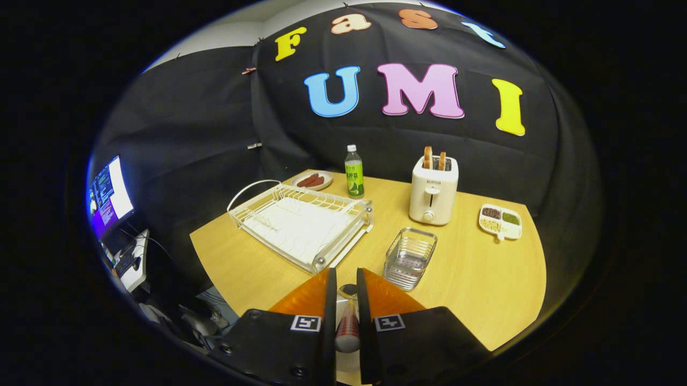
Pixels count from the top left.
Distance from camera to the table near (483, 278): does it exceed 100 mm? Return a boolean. true
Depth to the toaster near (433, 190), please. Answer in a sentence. The depth of the toaster near (433, 190) is 392 mm.
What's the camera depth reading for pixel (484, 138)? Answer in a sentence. The image puts pixel (484, 138) at a depth of 515 mm.
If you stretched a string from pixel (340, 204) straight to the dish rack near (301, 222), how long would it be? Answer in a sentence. Between pixel (340, 204) and the dish rack near (301, 222), the distance is 151 mm.
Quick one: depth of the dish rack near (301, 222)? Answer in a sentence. In this image, the depth of the dish rack near (301, 222) is roughly 520 mm.
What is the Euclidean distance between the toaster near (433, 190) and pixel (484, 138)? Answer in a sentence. The distance of the toaster near (433, 190) from pixel (484, 138) is about 455 mm.
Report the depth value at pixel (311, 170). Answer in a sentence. The estimated depth of pixel (311, 170) from the camera is 1024 mm.
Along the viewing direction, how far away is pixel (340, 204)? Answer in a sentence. In camera coordinates, pixel (340, 204) has a depth of 597 mm.
